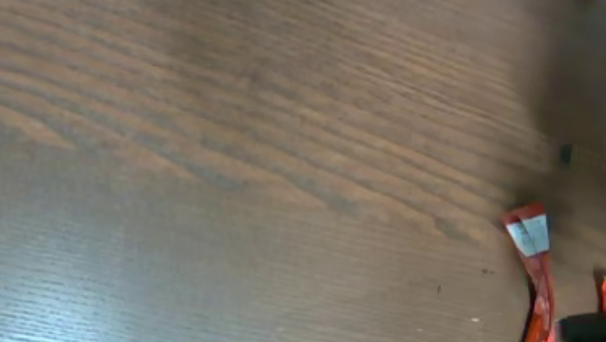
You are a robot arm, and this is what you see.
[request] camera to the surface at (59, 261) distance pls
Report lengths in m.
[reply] about 0.299m
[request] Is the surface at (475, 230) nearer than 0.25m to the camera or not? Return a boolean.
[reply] false
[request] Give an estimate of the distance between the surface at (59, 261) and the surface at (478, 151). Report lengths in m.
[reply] about 0.290m
